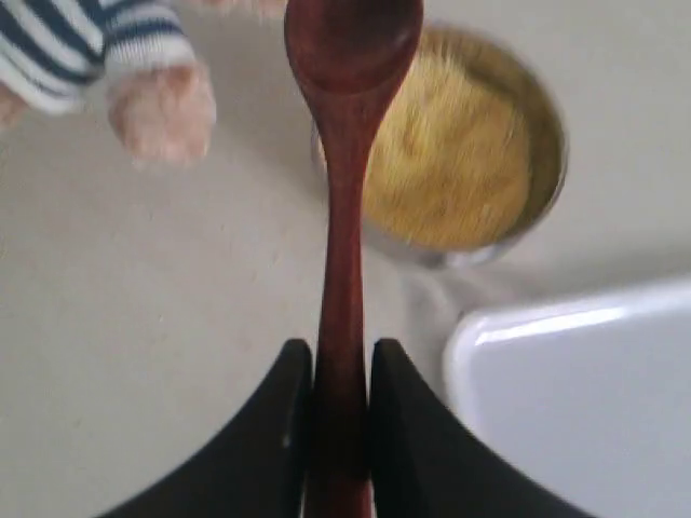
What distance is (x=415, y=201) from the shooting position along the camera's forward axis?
11.45 inches

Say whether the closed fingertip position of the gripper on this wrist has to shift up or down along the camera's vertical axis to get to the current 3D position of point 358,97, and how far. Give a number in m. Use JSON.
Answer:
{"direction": "up", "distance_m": 0.067}

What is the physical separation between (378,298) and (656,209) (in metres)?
0.202

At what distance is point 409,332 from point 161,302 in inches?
5.48

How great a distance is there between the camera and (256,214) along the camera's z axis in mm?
321

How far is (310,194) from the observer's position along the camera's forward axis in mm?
331

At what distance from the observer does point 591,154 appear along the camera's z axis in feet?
1.211

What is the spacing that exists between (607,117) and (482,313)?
0.619 ft

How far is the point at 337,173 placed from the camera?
12.8 centimetres

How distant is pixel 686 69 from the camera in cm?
41.3

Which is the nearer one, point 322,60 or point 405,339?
point 322,60

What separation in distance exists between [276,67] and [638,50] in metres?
0.280

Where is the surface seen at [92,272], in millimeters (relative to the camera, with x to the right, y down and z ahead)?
(-139, 19, 296)

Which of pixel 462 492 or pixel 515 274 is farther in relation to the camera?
pixel 515 274

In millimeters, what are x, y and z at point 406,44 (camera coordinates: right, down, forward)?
(16, -50, 140)

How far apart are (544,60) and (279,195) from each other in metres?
0.228

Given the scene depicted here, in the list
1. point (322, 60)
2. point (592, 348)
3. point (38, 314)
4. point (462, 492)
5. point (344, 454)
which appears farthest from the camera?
point (592, 348)

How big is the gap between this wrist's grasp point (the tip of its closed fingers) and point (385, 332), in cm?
18.4

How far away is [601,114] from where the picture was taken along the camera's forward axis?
15.17 inches

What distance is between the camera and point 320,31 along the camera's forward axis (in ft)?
0.471

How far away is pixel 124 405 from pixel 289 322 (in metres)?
0.092

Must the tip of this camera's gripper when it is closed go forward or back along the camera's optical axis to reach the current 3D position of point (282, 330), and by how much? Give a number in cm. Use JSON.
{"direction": "forward", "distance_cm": 17.5}

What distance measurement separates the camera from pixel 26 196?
30.9 centimetres

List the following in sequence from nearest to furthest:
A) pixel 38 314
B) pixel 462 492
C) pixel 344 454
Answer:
pixel 462 492 < pixel 344 454 < pixel 38 314

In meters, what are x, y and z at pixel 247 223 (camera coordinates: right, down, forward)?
(-0.057, -0.008, 0.318)

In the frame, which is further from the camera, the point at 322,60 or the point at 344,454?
the point at 322,60

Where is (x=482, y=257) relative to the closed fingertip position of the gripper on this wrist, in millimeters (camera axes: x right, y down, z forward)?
(70, -22, 149)
